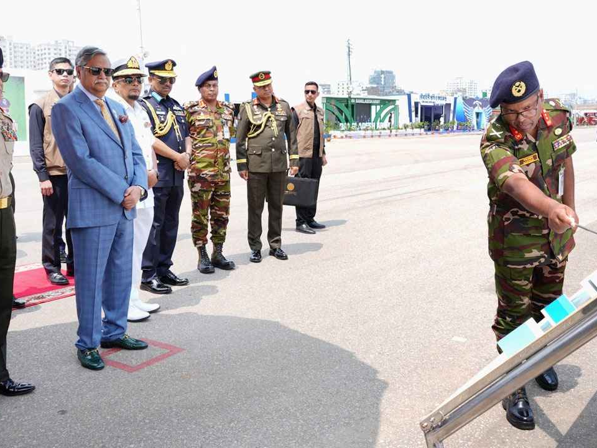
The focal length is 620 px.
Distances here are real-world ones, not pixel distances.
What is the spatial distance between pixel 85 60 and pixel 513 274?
2874 mm

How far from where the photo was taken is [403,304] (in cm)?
543

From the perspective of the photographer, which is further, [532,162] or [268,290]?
[268,290]

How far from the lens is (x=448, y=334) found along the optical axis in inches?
184

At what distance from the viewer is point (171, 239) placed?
19.6 feet

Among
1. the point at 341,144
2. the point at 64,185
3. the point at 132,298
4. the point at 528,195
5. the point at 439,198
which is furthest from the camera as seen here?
the point at 341,144

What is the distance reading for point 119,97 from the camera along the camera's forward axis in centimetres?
475

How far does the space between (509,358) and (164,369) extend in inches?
93.8

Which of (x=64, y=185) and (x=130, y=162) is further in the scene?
(x=64, y=185)

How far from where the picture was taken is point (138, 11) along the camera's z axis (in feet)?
108

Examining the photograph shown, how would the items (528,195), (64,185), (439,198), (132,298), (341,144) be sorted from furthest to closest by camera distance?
1. (341,144)
2. (439,198)
3. (64,185)
4. (132,298)
5. (528,195)

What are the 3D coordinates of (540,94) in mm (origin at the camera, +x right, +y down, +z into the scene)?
(1253, -674, 3289)

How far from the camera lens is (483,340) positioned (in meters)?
4.53

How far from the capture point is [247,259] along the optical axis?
724 centimetres

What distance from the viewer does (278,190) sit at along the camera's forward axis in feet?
24.1

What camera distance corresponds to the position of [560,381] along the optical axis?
386 centimetres

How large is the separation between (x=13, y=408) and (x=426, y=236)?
20.1 ft

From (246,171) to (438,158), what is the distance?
17.8 meters

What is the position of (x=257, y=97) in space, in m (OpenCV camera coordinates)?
(-0.49, -1.50, 7.30)

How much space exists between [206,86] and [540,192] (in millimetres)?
4127

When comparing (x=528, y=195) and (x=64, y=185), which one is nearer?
(x=528, y=195)

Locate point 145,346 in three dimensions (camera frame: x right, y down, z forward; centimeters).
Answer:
(-110, 88, 435)

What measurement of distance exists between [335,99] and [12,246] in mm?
60851
